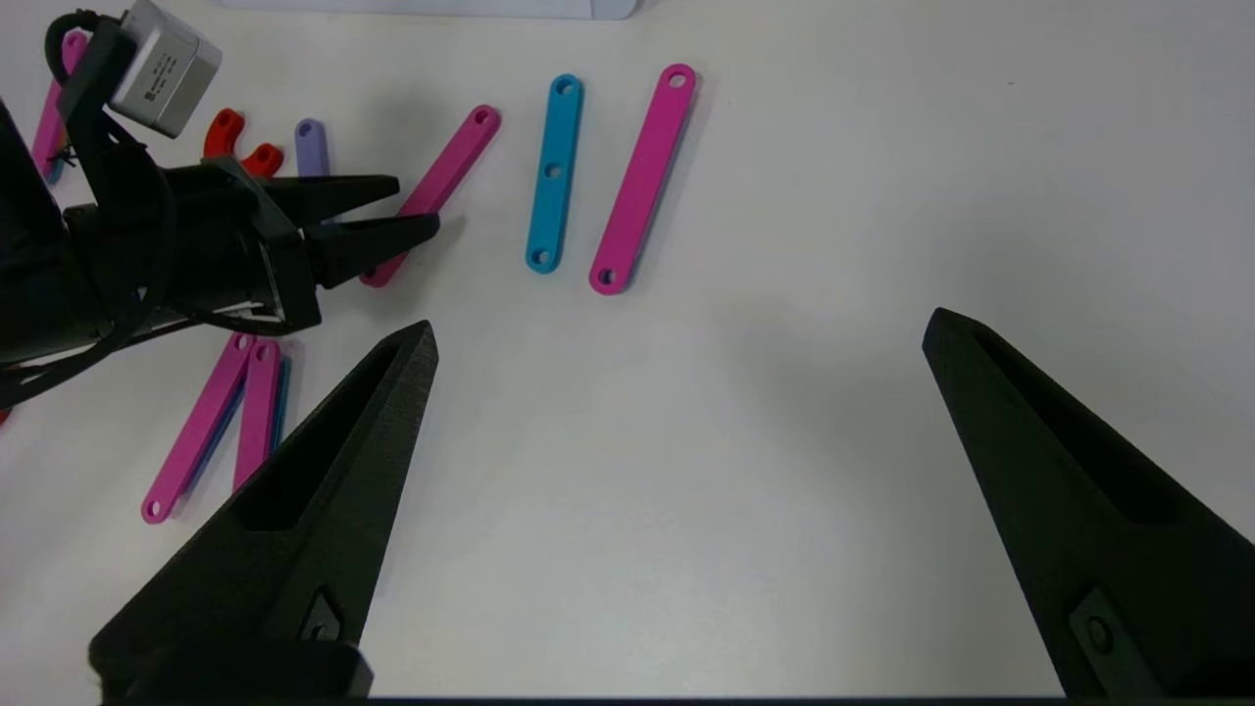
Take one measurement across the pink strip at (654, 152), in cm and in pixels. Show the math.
Actual size ≈ 13.1 cm
Edges: (603, 293), (686, 65)
Size in pixels = √((686 - 603)² + (293 - 65)²) = 243 px
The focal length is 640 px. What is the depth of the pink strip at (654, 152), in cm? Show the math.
Depth = focal length · actual size / size in pixels = 640 · 13.1 / 243 = 34.5 cm
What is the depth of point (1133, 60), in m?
0.29
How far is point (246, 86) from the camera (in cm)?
45.0
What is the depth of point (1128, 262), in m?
0.27
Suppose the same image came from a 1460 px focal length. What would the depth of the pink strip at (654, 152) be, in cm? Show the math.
Depth = focal length · actual size / size in pixels = 1460 · 13.1 / 243 = 78.7 cm
